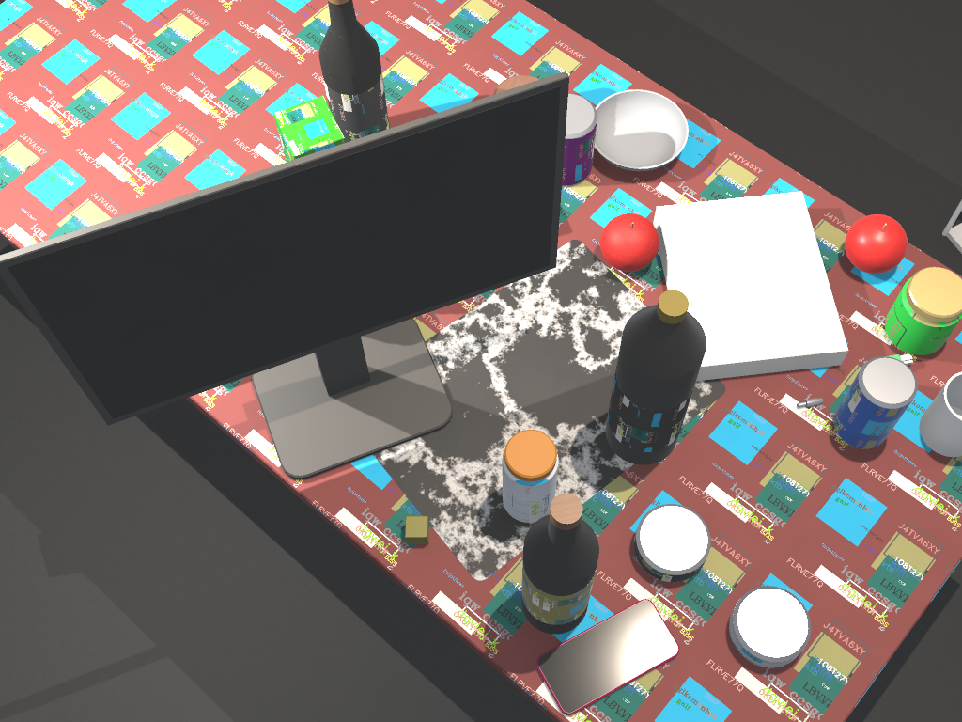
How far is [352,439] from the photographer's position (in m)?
1.44

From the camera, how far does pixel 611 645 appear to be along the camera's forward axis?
1324mm

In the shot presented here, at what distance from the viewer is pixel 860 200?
2491 mm

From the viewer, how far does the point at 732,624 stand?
51.80 inches

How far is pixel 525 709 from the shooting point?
202.3cm

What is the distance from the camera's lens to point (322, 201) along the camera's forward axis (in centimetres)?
111.7

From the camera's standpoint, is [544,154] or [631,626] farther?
[631,626]

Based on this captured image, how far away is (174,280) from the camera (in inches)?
44.59

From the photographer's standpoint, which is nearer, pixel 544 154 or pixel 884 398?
pixel 544 154

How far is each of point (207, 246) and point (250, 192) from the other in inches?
3.10

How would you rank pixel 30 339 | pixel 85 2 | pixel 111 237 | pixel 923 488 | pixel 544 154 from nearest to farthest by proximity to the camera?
pixel 111 237 → pixel 544 154 → pixel 923 488 → pixel 85 2 → pixel 30 339

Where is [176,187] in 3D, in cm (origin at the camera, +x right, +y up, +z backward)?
(-41.9, 23.8, -163.4)

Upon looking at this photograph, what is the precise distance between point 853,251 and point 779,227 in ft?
0.32

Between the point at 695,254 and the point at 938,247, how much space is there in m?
1.13

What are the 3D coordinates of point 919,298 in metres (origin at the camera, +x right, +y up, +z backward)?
(0.523, 0.075, -1.419)

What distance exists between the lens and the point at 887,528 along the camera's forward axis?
1.39 metres

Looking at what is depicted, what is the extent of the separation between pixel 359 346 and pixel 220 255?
0.30 meters
